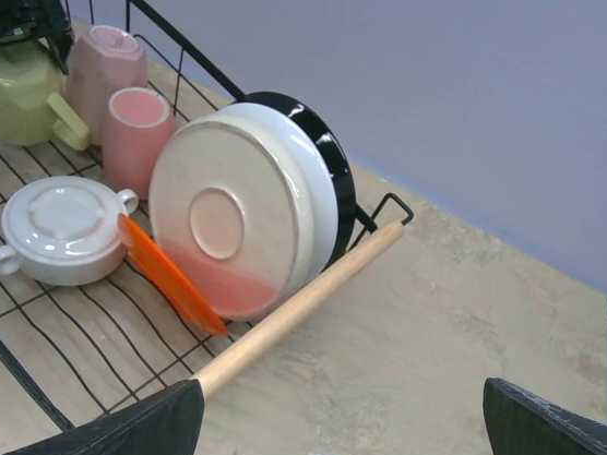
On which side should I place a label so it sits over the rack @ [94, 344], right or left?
left

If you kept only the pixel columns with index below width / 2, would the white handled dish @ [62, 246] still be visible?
yes

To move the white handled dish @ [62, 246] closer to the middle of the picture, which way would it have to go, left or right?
right

